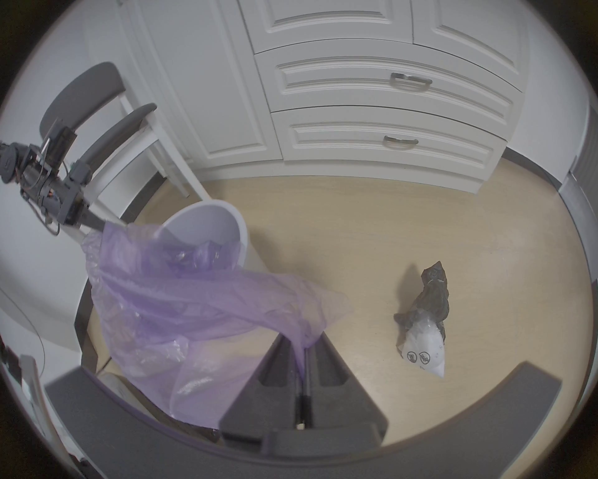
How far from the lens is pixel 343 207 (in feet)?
1.65

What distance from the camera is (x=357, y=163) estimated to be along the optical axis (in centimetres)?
51.8

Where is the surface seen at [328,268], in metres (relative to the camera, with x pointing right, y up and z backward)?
(0.075, -0.070, -0.403)

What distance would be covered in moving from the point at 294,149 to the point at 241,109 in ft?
0.73

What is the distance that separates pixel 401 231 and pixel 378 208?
0.10 meters

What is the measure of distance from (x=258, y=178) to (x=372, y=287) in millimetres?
603

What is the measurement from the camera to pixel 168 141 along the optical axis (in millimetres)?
302

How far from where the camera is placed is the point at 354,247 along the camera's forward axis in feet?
1.38

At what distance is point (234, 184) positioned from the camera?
68.6cm

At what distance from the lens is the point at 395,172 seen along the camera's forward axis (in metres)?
0.50

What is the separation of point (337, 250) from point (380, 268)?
0.395 ft

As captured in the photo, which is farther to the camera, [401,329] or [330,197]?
[330,197]

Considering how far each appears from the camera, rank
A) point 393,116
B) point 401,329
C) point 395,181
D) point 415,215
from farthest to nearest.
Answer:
point 395,181 → point 415,215 → point 393,116 → point 401,329

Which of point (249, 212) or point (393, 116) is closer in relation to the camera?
point (393, 116)

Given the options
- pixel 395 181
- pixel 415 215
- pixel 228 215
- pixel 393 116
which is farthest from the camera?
pixel 395 181

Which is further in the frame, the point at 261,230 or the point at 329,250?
the point at 261,230

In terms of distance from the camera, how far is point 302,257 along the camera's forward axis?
0.43 m

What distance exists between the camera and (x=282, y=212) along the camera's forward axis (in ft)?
1.75

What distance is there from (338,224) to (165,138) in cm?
53.1

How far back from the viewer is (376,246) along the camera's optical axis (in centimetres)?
41.0

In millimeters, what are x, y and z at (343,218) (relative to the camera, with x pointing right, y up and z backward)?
(135, 67, -479)

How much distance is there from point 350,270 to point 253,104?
56.4 centimetres

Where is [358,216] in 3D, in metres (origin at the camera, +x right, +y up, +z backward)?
(0.183, 0.071, -0.472)
